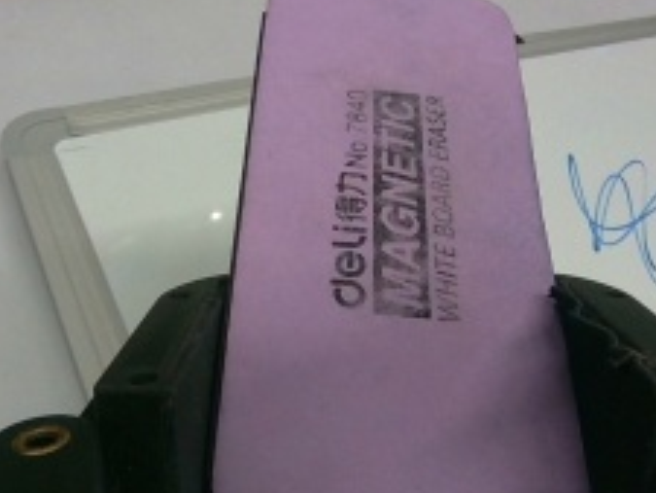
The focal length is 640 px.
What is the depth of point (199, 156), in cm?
24.9
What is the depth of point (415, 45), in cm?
10.9
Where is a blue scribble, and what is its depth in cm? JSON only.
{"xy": [613, 226], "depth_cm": 26.4}
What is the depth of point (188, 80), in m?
0.29
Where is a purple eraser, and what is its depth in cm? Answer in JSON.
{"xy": [400, 456], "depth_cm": 7.9}
